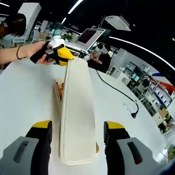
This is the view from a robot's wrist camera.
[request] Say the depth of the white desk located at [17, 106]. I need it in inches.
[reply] I'd say 4.5 in.
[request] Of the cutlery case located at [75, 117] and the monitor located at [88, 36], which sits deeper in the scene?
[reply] The monitor, by depth.
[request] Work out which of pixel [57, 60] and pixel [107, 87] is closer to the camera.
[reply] I'd say pixel [57, 60].
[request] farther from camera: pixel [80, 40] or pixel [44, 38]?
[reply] Pixel [44, 38], I'd say.
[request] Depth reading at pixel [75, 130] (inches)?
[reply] The camera is 3.5 in from pixel [75, 130].
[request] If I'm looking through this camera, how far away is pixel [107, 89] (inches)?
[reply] The depth is 18.3 in.
